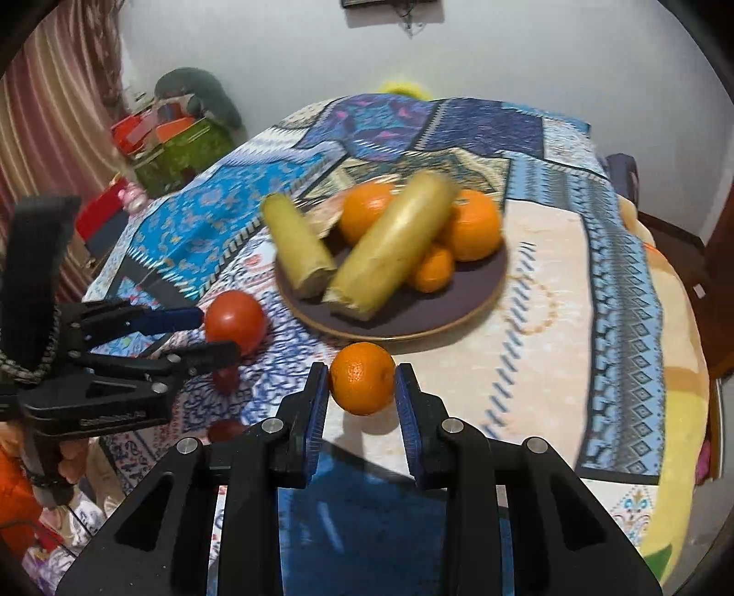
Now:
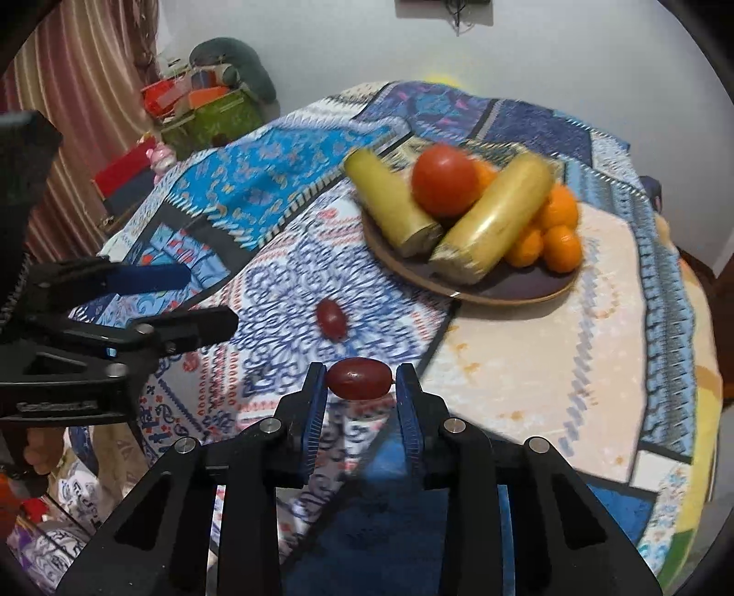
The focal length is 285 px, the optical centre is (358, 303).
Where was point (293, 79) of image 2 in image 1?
[255, 102]
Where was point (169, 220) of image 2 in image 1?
[130, 273]
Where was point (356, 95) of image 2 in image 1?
[299, 120]
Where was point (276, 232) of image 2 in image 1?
[213, 280]
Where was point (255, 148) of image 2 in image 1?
[200, 193]
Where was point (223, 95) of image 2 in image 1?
[189, 125]
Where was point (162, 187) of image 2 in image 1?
[124, 240]
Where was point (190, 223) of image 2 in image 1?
[144, 278]
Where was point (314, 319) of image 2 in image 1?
hidden
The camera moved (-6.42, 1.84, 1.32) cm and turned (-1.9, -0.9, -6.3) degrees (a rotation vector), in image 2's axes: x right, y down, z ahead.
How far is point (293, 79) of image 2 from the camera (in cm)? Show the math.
Same point in image 1: (255, 102)
Lens distortion: too large to triangulate
Depth by eye ≈ 112.4 cm
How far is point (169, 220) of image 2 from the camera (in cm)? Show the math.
Same point in image 1: (130, 273)
Lens distortion: too large to triangulate
Depth by eye ≈ 28.3 cm
